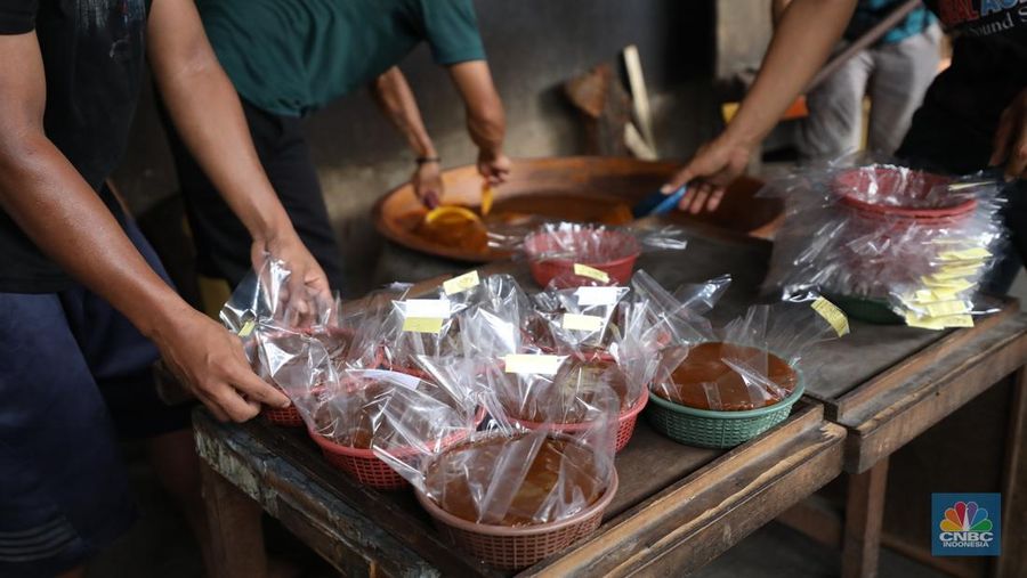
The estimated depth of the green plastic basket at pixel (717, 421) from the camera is 5.5 feet.
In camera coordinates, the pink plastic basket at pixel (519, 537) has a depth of 4.9 feet.
